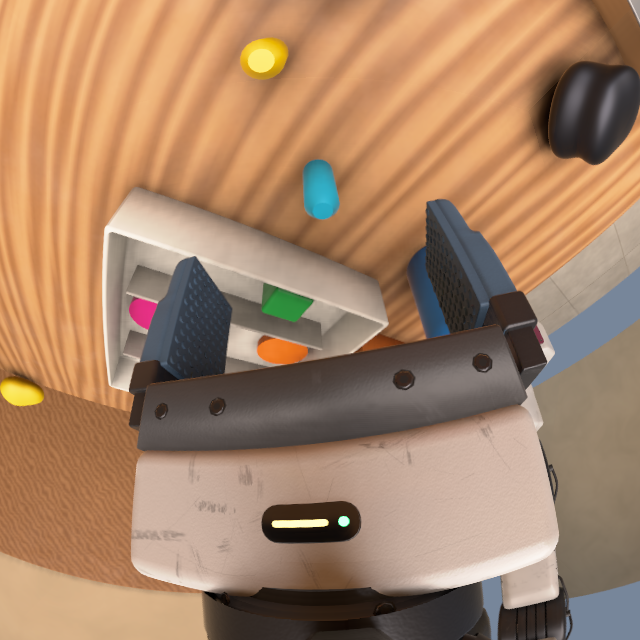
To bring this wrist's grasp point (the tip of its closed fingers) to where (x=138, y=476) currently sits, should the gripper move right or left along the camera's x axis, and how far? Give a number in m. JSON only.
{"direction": "left", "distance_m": 0.043}

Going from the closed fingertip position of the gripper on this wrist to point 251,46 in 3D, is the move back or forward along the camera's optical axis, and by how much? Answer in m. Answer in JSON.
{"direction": "back", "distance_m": 0.047}

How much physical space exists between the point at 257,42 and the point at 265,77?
0.016 metres

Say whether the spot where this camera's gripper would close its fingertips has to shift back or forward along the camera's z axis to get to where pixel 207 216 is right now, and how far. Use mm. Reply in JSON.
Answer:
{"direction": "forward", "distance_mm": 52}

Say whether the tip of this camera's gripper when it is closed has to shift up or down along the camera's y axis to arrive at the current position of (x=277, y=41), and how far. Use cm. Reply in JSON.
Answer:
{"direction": "up", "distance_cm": 8.8}

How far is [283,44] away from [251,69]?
0.031 meters

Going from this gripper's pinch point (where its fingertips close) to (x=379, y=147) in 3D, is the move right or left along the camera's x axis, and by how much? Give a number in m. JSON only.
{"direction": "right", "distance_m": 0.036}

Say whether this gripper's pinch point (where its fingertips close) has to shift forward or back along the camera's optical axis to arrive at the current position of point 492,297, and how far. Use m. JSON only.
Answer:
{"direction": "back", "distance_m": 0.054}

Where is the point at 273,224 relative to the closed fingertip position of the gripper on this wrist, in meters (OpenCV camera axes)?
(-0.030, -0.039, 0.071)

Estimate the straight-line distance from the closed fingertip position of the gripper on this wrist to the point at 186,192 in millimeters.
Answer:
109

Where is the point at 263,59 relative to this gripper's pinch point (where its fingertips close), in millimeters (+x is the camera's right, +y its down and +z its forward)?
(-19, -71, -44)

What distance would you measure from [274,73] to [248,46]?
0.052 feet

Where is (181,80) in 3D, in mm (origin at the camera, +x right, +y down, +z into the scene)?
(-72, -125, 115)

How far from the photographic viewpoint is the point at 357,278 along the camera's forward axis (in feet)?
0.765

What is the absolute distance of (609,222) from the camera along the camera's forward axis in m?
0.193

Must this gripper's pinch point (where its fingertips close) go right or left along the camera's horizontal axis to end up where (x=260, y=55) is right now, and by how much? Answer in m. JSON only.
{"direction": "left", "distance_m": 0.020}

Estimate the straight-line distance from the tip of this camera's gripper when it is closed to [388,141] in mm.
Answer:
92

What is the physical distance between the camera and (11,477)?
59.6cm

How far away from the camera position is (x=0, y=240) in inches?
6.46

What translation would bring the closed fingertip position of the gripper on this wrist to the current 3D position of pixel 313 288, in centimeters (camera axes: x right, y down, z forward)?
(-0.2, 0.5, 6.9)
